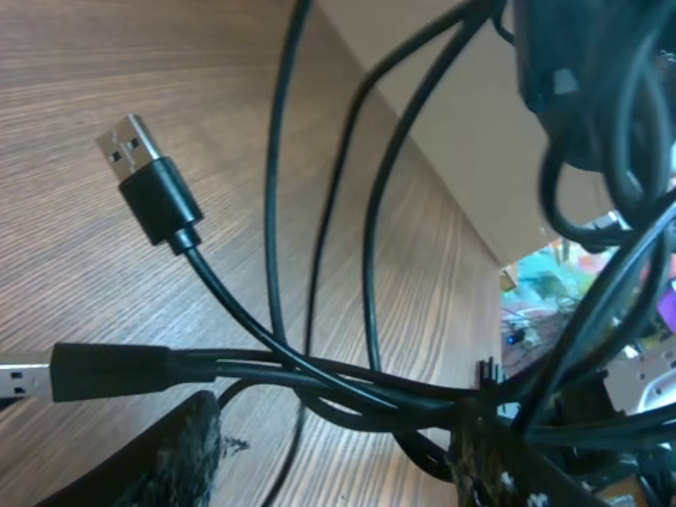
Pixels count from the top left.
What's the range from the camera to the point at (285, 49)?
I'd estimate 583 mm.
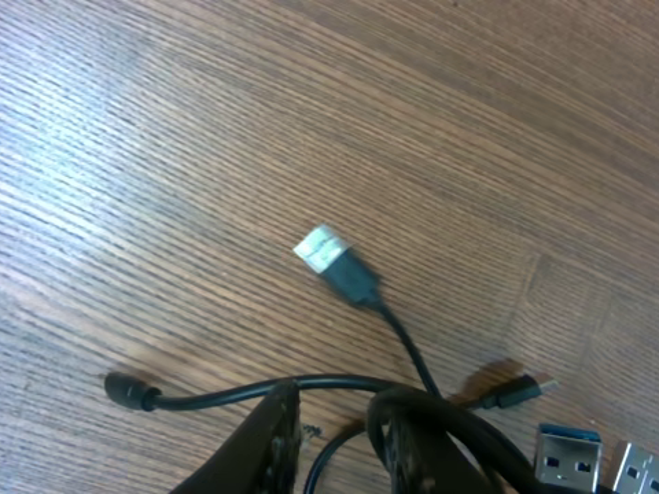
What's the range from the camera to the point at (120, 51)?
I'd estimate 151 mm.
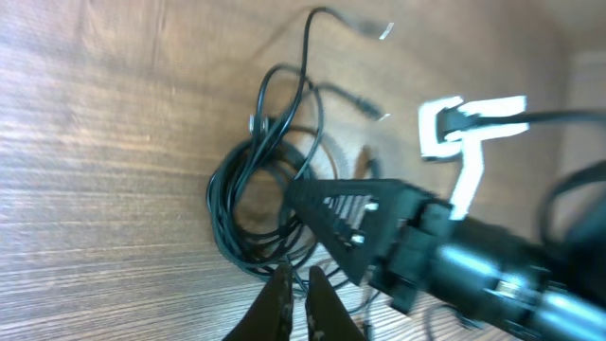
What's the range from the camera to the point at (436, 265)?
I'd estimate 171 mm.
